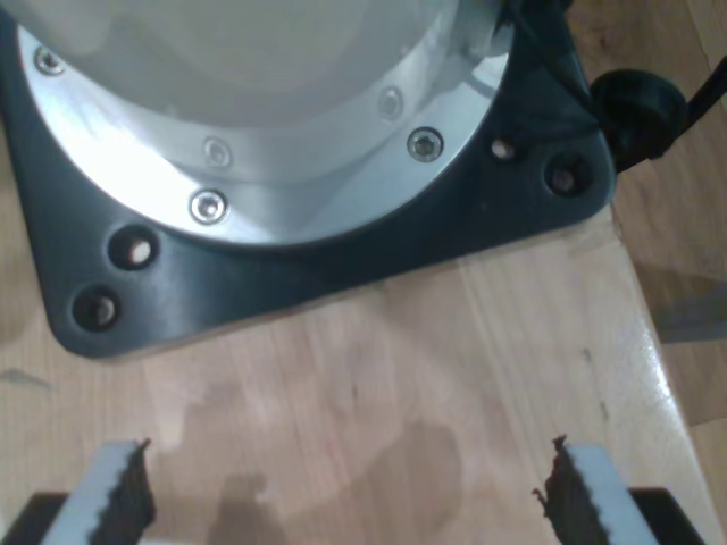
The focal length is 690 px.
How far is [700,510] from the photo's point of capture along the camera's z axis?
171 millimetres

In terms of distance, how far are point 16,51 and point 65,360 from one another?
8.1cm

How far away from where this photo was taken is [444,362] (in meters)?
0.17

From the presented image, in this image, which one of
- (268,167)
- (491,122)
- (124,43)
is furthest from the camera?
(491,122)

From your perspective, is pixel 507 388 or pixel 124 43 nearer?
pixel 124 43

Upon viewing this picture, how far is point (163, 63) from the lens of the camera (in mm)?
109

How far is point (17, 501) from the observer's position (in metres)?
0.17

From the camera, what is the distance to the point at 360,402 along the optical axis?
174 millimetres

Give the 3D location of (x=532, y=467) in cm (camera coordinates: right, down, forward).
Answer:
(4.1, 4.7, 17.3)

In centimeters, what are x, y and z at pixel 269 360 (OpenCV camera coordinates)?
(-2.4, 2.1, 17.5)

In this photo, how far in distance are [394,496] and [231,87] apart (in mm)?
106

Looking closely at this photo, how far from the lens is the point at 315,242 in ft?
0.54

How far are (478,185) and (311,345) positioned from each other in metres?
0.06

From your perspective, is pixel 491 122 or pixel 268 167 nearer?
pixel 268 167

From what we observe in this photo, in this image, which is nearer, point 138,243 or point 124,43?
point 124,43

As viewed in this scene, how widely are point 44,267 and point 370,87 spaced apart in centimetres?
9.5

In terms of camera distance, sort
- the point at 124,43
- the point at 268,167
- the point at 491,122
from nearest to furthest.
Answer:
the point at 124,43
the point at 268,167
the point at 491,122

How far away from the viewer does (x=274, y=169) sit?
6.17 inches

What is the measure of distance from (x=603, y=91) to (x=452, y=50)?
43 mm

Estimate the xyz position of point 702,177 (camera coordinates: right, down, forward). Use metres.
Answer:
(0.465, -0.138, 0.963)

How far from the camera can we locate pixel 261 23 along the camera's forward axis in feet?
0.33

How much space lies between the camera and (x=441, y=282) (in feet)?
0.58
